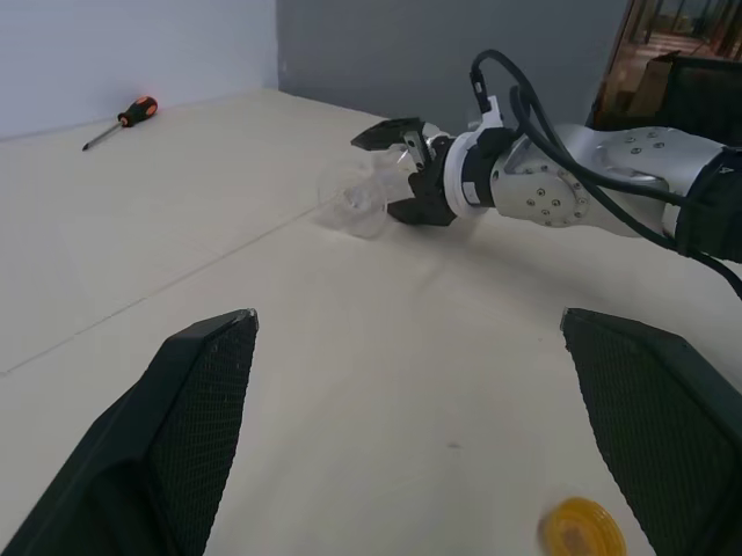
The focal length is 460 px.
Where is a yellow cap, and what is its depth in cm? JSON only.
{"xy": [581, 529], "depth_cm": 20.8}
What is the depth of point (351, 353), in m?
0.300
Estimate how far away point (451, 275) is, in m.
0.386
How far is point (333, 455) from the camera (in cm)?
23.6
